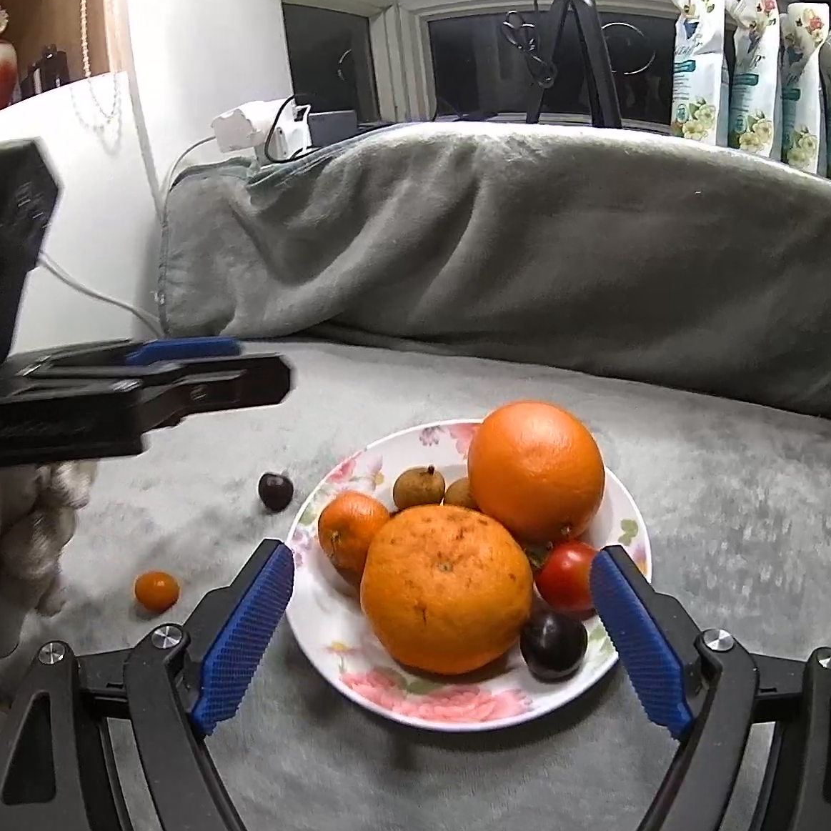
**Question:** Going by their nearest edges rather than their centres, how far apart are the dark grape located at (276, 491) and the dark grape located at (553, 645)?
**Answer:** About 17 centimetres.

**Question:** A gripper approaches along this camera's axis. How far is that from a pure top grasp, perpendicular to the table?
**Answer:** About 53°.

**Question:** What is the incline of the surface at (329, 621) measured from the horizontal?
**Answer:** About 34°.

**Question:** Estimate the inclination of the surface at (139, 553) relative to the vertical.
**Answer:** About 90°.

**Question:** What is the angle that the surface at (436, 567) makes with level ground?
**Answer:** About 8°.

